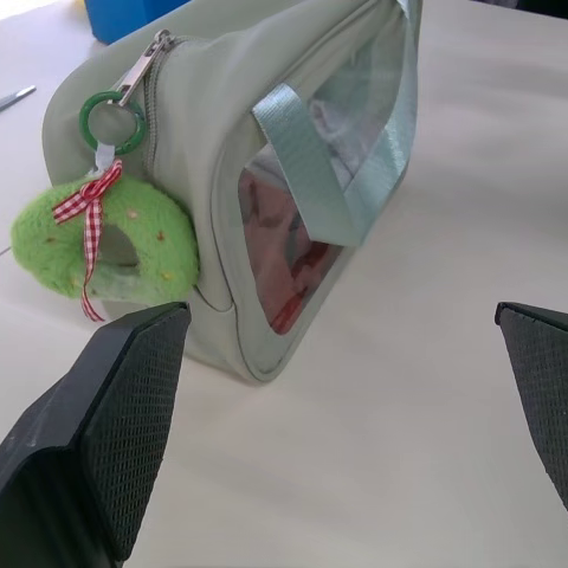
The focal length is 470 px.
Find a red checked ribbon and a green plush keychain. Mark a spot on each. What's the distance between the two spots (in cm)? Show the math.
Red checked ribbon: pixel (86, 200), depth ≈ 16.4 cm
Green plush keychain: pixel (103, 236), depth ≈ 17.9 cm
Offset across the image ≈ 1.1 cm
Depth offset = 17.9 − 16.4 = 1.5 cm
Straight-line distance = √(offset across the image² + depth offset²) = √(1.1² + 1.5²) = 1.9 cm
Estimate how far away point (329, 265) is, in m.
0.290
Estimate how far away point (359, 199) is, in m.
0.261
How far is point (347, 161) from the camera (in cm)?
26.8
